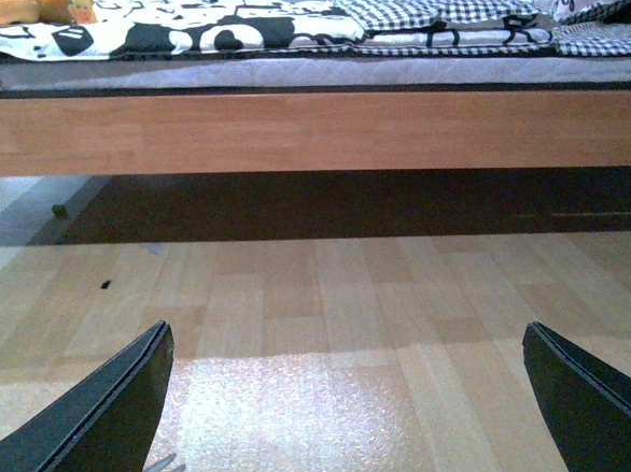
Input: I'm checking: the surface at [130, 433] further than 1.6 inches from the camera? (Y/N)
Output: Y
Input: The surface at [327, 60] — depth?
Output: Estimated at 877 millimeters.
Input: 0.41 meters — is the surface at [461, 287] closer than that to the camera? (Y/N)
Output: N
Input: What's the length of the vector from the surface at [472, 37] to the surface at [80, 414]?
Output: Looks like 1051 millimeters.
